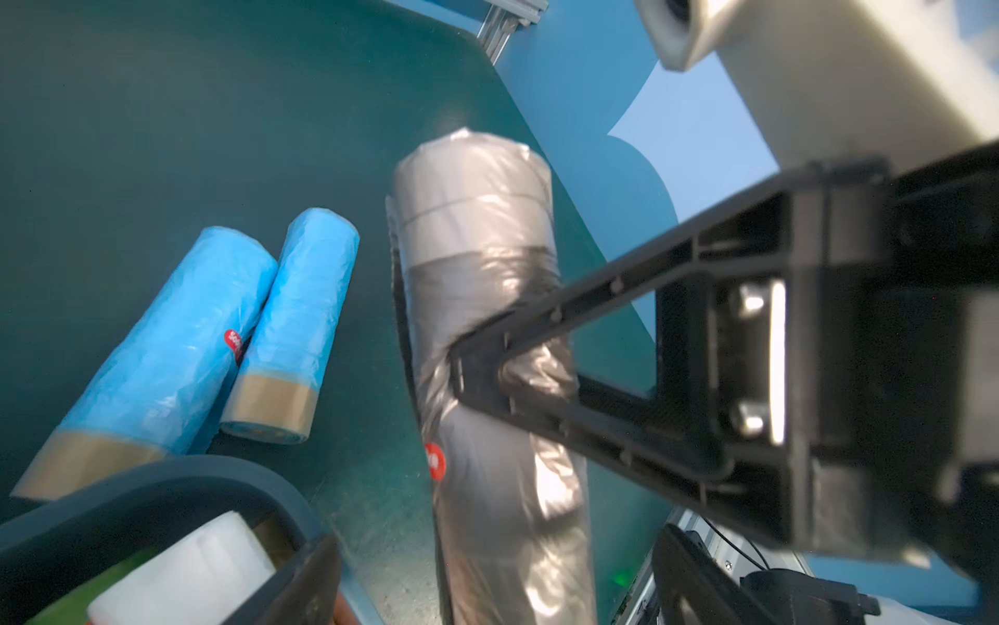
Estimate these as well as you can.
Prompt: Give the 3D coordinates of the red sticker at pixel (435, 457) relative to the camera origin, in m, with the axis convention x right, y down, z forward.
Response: (-0.016, 0.033, 0.101)

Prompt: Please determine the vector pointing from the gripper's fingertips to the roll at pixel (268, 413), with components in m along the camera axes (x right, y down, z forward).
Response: (-0.120, -0.011, 0.093)

